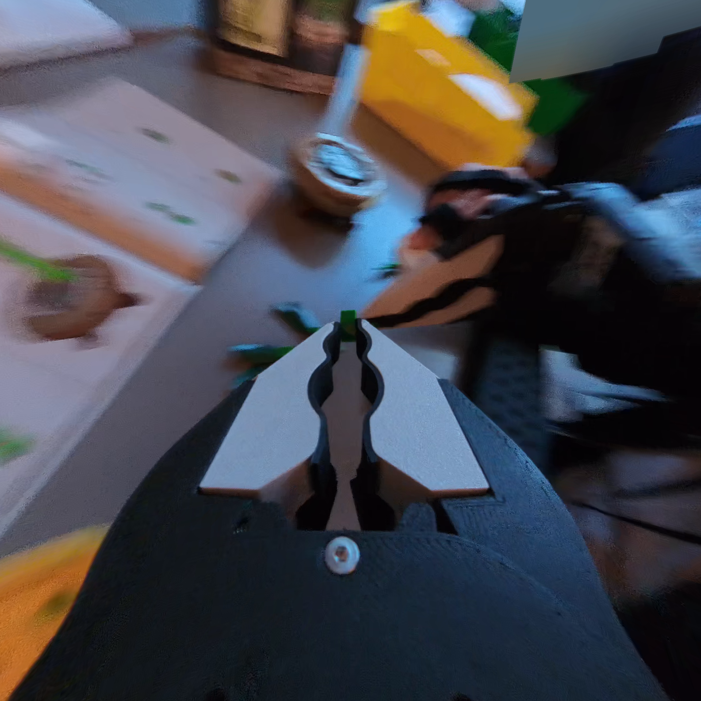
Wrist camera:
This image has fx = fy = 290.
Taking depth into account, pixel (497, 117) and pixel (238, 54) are 14.5 inches apart.
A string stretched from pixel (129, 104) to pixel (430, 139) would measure 17.0 inches.
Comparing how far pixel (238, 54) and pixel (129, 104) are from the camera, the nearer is pixel (129, 104).
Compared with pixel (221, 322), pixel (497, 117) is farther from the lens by 8.1 inches.
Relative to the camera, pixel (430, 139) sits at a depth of 19.8 inches.
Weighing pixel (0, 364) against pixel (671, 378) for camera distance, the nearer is pixel (0, 364).
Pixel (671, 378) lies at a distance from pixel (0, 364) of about 23.0 inches.
